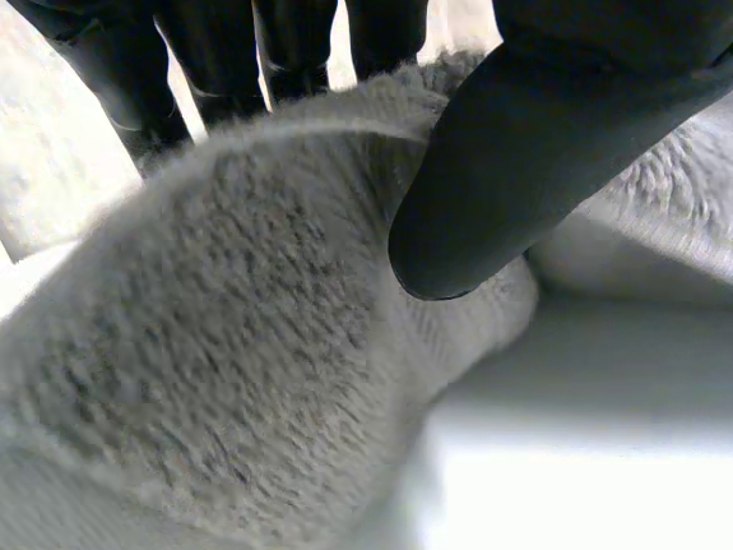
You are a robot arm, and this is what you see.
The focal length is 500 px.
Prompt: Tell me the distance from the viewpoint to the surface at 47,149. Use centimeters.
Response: 56.7 centimeters

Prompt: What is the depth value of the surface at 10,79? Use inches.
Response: 21.1 inches

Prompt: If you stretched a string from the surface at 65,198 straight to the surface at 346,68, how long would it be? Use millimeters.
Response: 367 millimeters

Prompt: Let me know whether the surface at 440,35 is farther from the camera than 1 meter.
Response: no

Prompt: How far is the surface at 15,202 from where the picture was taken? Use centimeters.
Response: 57.9 centimeters

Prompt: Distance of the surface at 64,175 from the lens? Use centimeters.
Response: 58.0 centimeters

